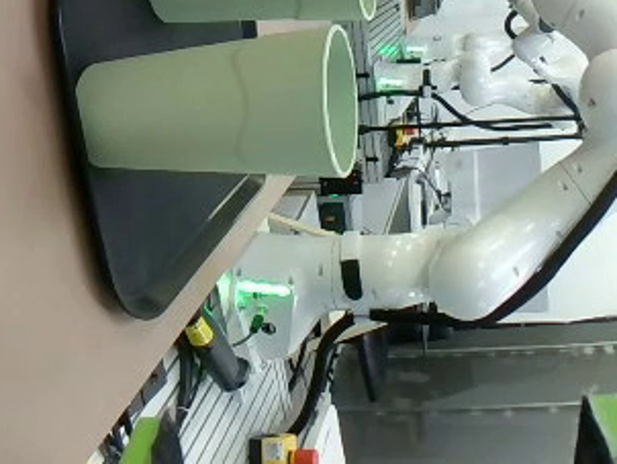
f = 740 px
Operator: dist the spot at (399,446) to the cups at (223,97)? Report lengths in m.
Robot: About 4.14 m.
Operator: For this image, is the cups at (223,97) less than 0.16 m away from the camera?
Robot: No.
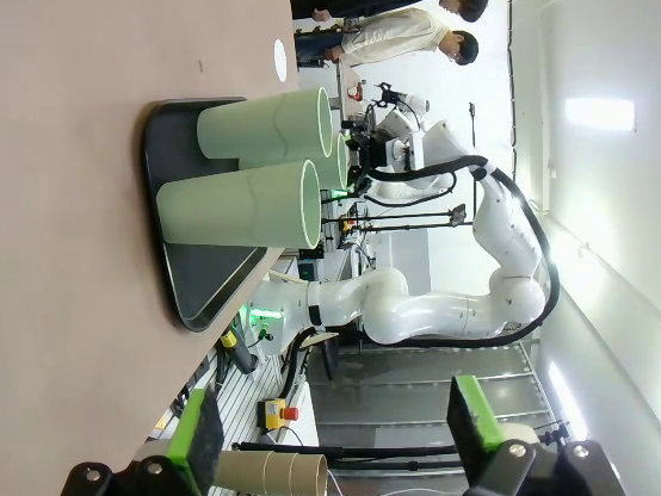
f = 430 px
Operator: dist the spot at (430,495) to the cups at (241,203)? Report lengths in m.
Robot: About 3.39 m.
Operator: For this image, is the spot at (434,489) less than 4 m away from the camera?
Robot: Yes.
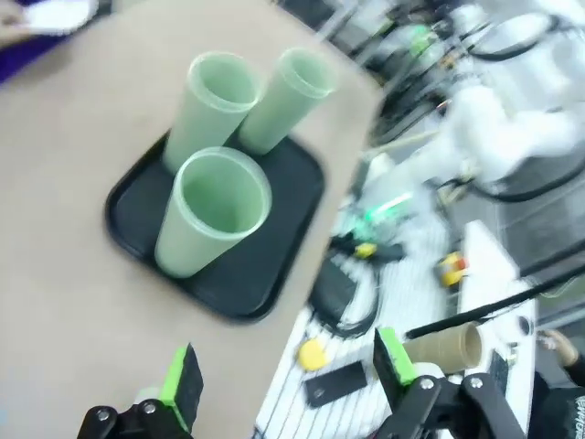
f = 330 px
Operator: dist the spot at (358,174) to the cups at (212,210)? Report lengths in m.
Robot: About 0.61 m.
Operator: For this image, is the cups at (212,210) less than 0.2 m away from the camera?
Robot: No.
